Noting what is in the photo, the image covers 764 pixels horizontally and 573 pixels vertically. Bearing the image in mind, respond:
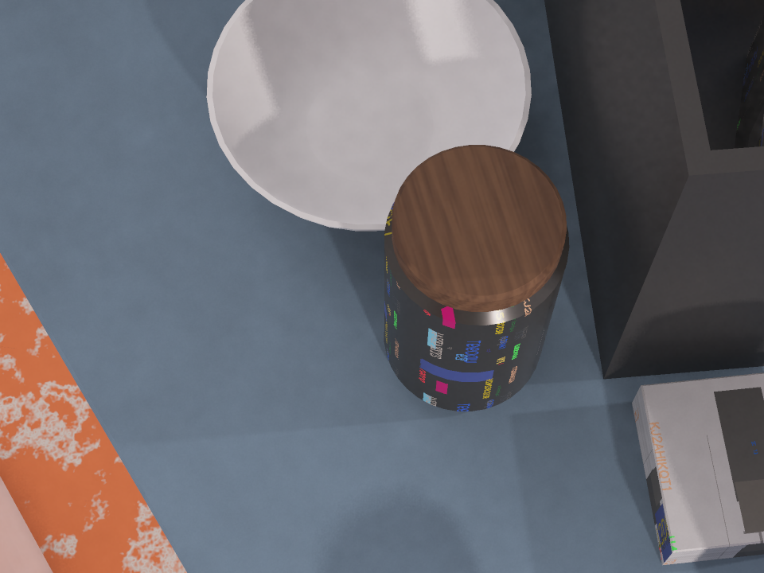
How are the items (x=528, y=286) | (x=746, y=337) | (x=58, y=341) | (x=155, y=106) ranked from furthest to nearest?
1. (x=155, y=106)
2. (x=58, y=341)
3. (x=746, y=337)
4. (x=528, y=286)

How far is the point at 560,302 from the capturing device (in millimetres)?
737

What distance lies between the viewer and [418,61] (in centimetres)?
78.8

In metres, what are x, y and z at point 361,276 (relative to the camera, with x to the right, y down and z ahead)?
(-0.011, -0.005, 0.743)

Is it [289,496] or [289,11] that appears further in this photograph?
[289,11]

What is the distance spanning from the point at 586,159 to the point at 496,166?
4.82 inches

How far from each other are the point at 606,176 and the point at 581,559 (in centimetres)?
18.4

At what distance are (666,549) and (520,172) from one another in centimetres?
19.8

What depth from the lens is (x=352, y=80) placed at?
786 mm

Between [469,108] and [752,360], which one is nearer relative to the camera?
[752,360]

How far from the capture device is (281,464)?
703mm

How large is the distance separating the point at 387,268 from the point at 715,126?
25.0 centimetres

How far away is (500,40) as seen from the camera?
75.7 cm

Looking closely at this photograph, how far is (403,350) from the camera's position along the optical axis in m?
0.671

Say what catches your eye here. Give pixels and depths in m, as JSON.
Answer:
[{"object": "jar", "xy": [472, 275], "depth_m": 0.589}]

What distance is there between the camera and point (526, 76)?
73.6 cm

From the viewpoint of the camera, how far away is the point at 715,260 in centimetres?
59.3

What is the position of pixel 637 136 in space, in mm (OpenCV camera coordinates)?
(108, -63, 599)
